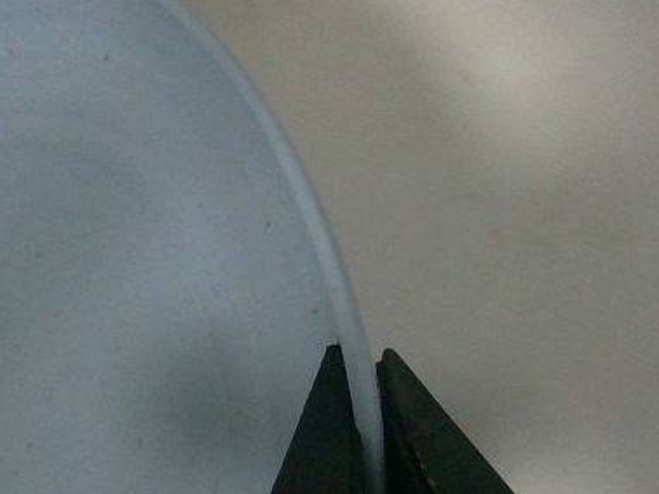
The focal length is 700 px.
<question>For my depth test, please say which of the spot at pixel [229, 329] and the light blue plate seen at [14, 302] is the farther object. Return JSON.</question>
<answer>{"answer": "light blue plate seen at [14, 302]"}</answer>
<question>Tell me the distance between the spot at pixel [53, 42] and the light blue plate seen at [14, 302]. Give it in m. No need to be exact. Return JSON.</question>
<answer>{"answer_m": 0.06}</answer>
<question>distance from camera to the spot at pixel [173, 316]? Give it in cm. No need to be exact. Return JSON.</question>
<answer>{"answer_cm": 13}</answer>
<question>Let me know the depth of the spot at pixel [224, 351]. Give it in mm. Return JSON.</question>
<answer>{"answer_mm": 125}</answer>
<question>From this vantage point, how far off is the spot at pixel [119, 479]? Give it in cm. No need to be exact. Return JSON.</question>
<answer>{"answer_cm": 13}</answer>
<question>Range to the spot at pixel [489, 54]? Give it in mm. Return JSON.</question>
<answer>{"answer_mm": 179}</answer>
